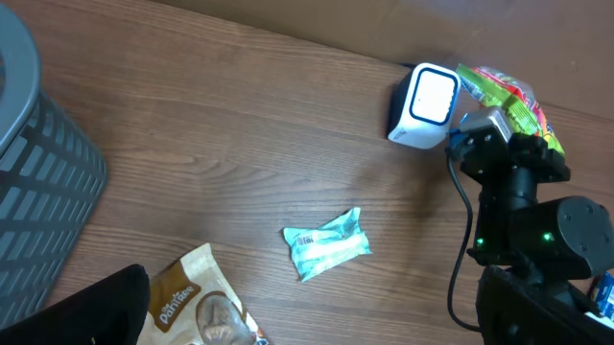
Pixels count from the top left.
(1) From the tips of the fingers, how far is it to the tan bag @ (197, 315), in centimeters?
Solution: ~37.3 centimeters
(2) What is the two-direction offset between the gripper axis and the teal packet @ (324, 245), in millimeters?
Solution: right by 23 millimeters, down by 245 millimeters
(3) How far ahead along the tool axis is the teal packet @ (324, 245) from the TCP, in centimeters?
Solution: ~32.0 centimeters
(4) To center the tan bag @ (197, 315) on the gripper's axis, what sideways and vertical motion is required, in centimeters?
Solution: left by 14.7 centimeters, down by 27.2 centimeters
